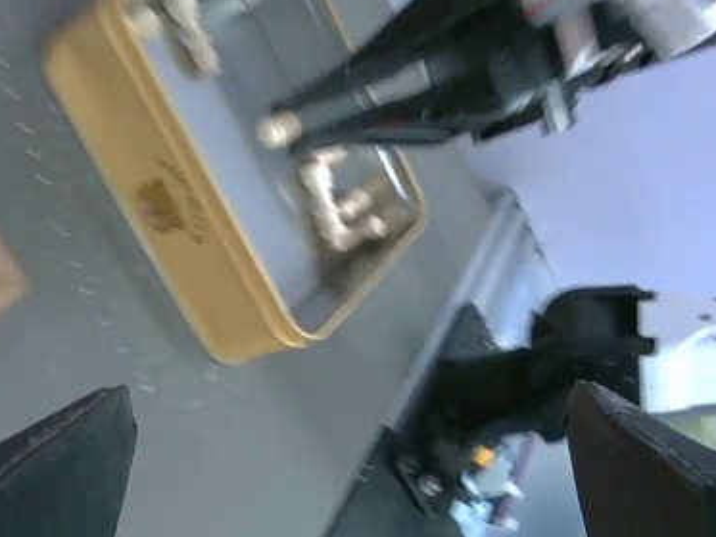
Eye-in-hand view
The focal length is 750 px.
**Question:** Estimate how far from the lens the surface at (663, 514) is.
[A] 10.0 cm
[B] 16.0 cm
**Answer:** A

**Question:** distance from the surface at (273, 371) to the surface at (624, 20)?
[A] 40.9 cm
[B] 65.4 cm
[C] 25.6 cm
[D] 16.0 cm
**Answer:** C

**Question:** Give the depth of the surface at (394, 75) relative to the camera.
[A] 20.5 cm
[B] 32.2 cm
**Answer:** B

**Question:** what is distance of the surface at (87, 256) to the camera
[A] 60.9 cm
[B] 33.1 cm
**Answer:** B

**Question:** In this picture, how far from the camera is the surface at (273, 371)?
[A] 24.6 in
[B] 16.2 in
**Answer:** B

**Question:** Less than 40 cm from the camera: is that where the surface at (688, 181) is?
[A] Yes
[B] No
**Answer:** B

